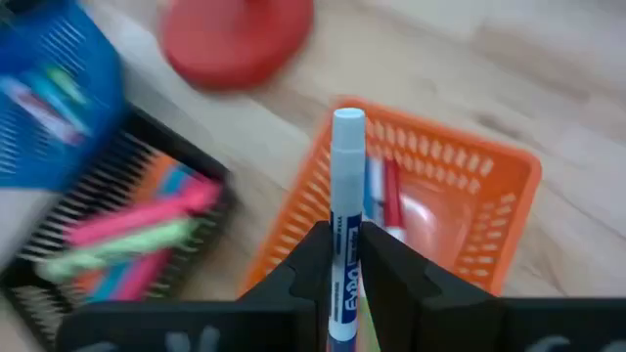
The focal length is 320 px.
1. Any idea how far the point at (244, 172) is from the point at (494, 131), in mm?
The distance is about 189 millimeters.
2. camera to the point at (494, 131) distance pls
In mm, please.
Looks like 220 millimeters.
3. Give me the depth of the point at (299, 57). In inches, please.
Roughly 11 inches.
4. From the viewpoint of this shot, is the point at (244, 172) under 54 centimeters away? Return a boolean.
true
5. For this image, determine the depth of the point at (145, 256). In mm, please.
Estimated at 232 millimeters.
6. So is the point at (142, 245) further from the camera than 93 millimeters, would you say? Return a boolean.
true
